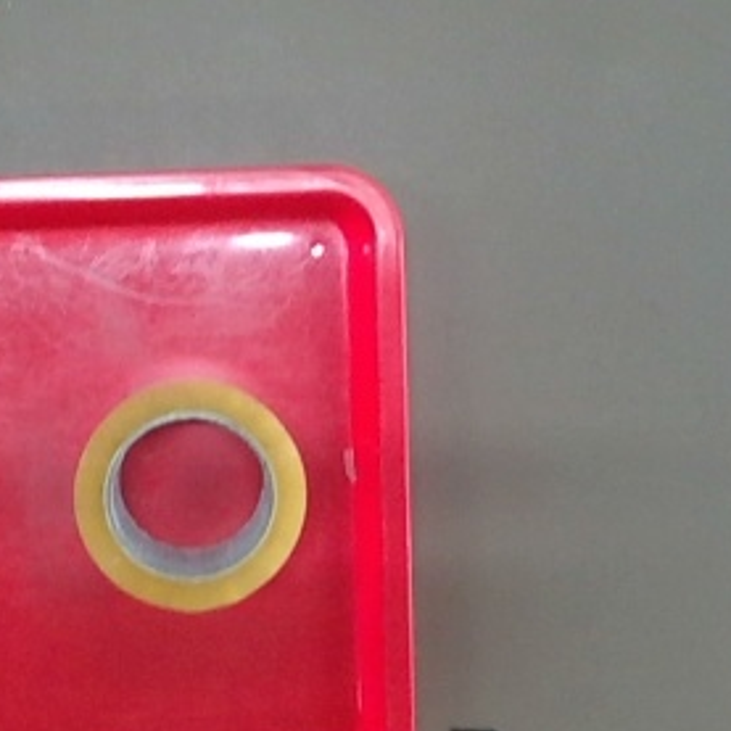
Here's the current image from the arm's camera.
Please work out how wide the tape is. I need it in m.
0.111
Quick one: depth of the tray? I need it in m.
0.547
